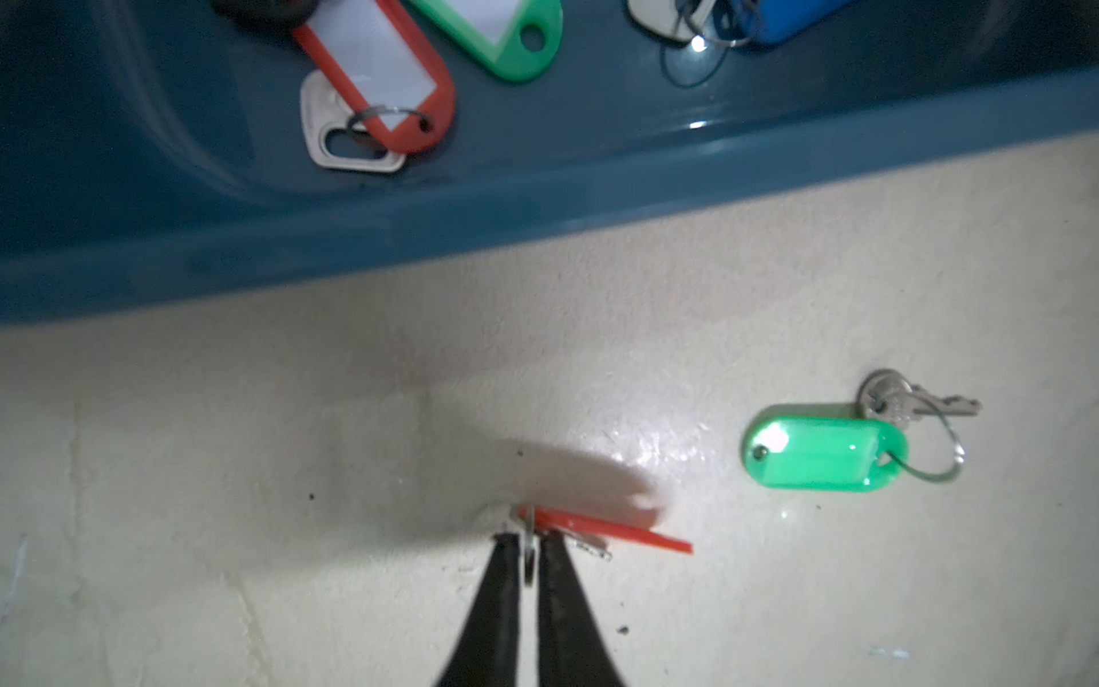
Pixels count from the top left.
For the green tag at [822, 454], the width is 2.1 cm.
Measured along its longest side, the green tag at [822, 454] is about 5.0 cm.
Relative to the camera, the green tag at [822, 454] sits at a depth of 11.1 cm.
